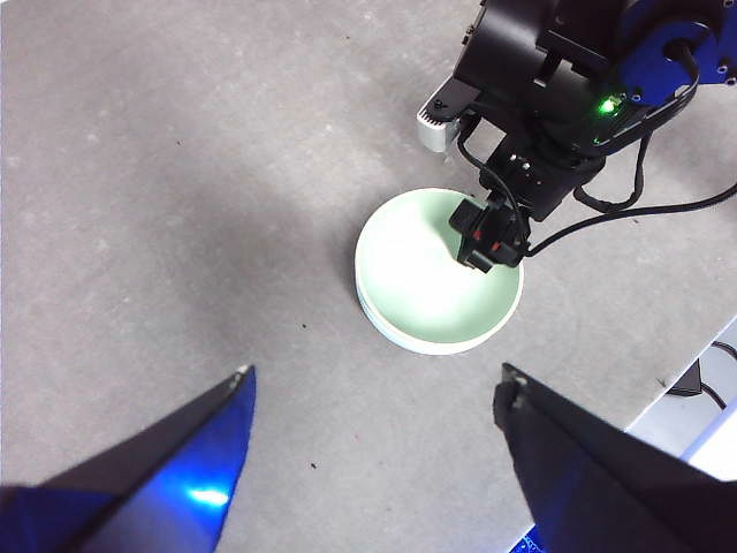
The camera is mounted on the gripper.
Distance from the claw tips to the pale green bowl located at (435, 305) is estimated at 33.7 centimetres.
